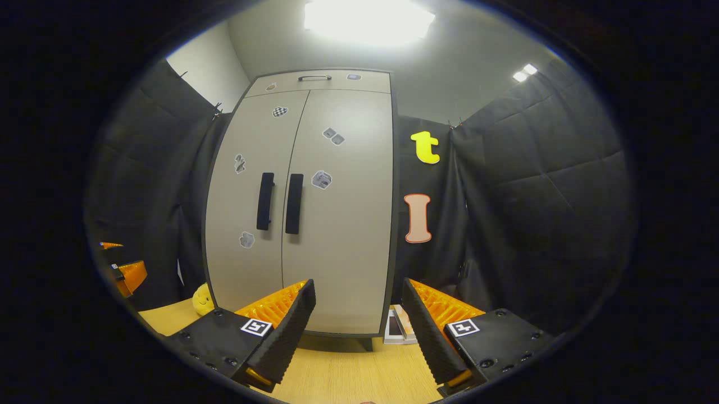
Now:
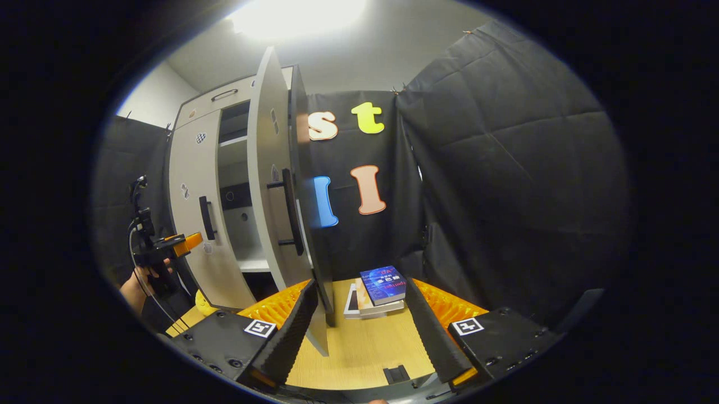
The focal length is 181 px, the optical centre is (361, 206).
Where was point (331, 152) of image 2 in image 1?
hidden
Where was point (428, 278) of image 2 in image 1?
hidden
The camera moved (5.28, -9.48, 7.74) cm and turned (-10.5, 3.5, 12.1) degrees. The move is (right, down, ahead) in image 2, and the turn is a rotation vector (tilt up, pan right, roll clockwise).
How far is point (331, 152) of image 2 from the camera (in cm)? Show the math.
Match in image 1: hidden, so can't triangulate
Depth by eye: about 48.5 cm
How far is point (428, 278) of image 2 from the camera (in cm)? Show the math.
Match in image 1: hidden, so can't triangulate
Depth by eye: about 47.1 cm
